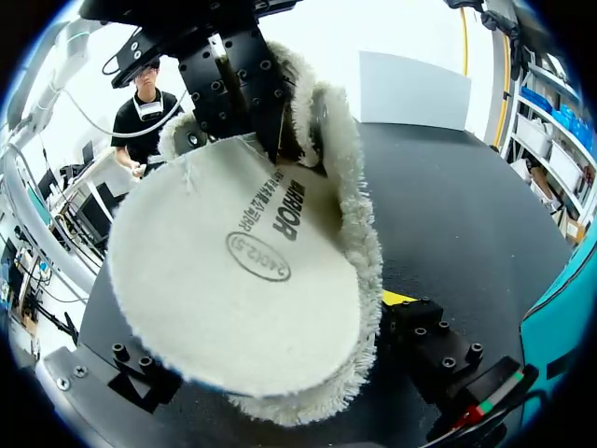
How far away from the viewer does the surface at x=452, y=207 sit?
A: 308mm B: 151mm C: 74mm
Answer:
B: 151mm
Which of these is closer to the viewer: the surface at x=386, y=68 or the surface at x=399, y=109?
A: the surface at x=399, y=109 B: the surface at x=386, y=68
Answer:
B: the surface at x=386, y=68
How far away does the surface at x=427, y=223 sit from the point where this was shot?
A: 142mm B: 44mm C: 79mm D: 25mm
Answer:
A: 142mm
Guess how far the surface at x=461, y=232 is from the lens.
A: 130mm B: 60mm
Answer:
A: 130mm
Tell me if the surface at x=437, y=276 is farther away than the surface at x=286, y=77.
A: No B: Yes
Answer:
B: Yes
